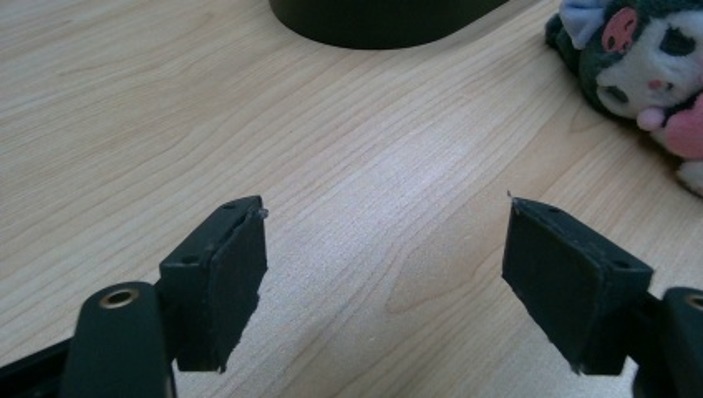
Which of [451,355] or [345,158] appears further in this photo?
[345,158]

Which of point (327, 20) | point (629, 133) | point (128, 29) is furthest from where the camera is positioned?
point (128, 29)

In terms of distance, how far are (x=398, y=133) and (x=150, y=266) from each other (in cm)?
12.2

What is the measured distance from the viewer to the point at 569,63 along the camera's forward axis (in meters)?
0.194

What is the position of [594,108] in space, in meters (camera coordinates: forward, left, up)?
(0.182, -0.124, 0.046)

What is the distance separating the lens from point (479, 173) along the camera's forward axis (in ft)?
0.528

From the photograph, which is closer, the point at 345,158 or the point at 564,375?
the point at 564,375

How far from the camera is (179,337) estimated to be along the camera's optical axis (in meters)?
0.069

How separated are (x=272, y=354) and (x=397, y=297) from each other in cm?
4.7

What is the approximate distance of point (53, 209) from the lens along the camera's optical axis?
155 mm

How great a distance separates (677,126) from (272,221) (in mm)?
169

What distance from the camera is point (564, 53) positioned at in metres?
0.196

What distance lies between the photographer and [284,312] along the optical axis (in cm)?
12.8

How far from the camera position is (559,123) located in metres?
0.177

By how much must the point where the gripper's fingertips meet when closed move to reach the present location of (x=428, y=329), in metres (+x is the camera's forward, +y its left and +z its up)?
(0.010, -0.017, -0.037)

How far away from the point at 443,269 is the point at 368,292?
0.097 feet

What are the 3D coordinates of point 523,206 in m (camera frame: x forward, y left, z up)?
(0.089, -0.043, -0.002)

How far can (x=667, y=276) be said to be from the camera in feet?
0.432

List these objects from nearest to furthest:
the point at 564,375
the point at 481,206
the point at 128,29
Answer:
the point at 564,375
the point at 481,206
the point at 128,29

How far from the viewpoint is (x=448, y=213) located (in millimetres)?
150

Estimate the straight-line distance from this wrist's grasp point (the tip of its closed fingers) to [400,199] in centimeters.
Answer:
4.3

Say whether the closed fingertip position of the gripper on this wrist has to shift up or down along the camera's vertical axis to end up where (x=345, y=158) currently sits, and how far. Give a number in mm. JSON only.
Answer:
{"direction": "up", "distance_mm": 27}

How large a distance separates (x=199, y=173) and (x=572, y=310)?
15.1cm

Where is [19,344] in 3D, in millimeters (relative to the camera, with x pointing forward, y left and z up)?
(123, 114, -50)

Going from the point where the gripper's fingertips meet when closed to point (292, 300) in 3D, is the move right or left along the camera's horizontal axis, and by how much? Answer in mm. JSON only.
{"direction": "left", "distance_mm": 31}

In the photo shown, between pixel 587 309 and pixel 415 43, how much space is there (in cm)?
18.7

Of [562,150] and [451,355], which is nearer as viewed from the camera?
[451,355]
